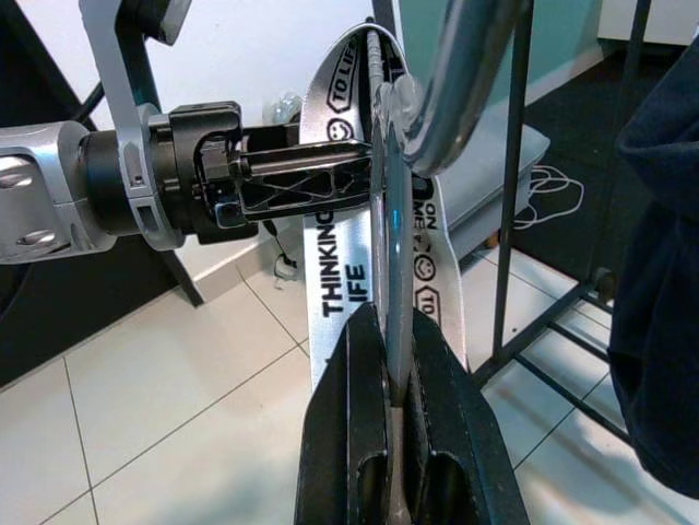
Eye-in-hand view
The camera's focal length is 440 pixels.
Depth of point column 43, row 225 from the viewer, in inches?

6.7in

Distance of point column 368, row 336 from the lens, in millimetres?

82mm

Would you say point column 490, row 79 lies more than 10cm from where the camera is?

No

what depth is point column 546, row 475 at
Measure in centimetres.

83.0cm

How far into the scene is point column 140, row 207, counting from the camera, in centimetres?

17.3cm

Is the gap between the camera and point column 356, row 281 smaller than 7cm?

No

